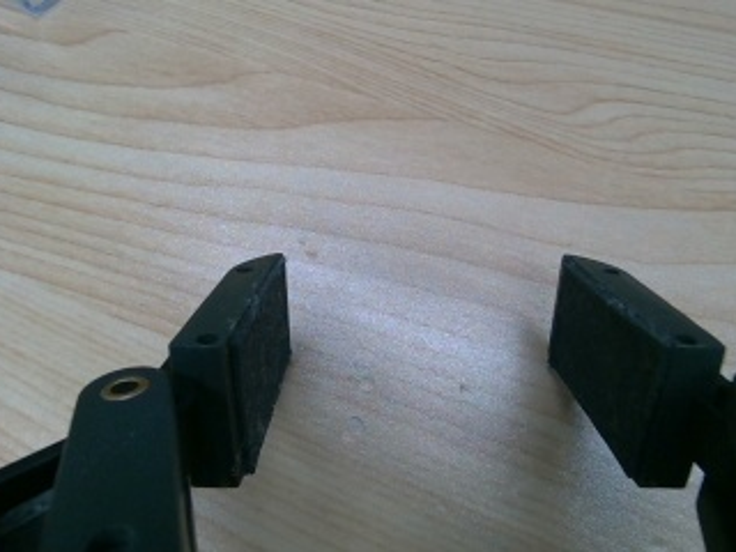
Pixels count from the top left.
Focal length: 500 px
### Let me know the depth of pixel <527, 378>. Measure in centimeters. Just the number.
10.3

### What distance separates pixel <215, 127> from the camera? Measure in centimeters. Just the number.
13.8

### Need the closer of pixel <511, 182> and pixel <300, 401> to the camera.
pixel <300, 401>

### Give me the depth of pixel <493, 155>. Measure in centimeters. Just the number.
13.2

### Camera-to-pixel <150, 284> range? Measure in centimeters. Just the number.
11.5

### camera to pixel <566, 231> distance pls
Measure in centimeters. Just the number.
12.1

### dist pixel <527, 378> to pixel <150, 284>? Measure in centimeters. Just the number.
8.7

